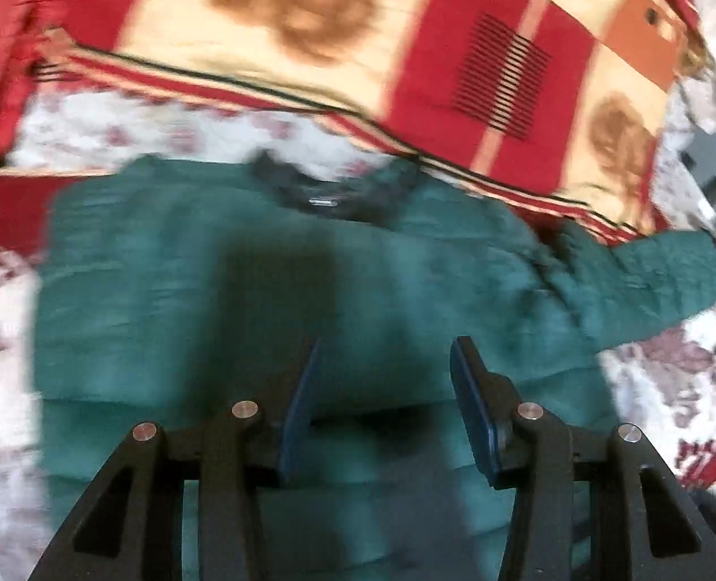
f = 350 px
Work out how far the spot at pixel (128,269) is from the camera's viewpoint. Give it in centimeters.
Around 17.1 centimeters.
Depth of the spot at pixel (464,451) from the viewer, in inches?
Around 7.6 inches.
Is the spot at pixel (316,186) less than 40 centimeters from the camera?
Yes.
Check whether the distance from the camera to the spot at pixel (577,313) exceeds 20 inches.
No.
